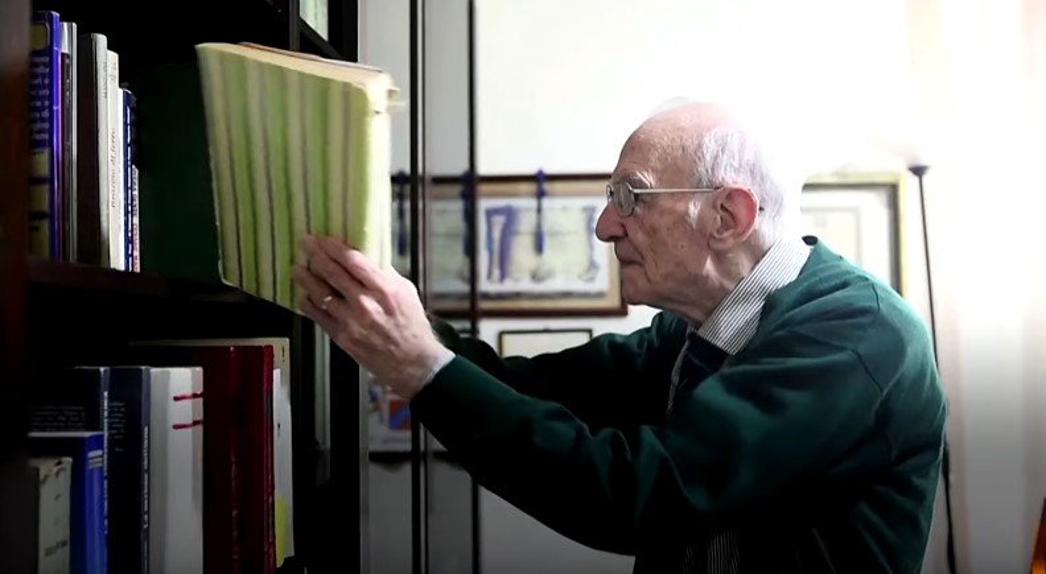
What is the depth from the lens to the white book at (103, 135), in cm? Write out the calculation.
Edges: (101, 34), (109, 266)
True size across the view ≈ 22.0 cm
Size in the image = √((109 − 101)² + (266 − 34)²) = 232 px
Focal length ≈ 890 px
Distance = focal length × true size / size in the image = 890 × 22.0 / 232 = 84.4 cm
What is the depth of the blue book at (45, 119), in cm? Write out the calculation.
Edges: (45, 10), (45, 258)
True size across the view ≈ 21.4 cm
Size in the image = 258 − 10 = 248 px
Distance = focal length × true size / size in the image = 890 × 21.4 / 248 = 76.8 cm
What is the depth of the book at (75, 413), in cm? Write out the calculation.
Edges: (106, 367), (108, 479)
True size across the view ≈ 10.6 cm
Size in the image = √((108 − 106)² + (479 − 367)²) = 112 px
Distance = focal length × true size / size in the image = 890 × 10.6 / 112 = 84.2 cm
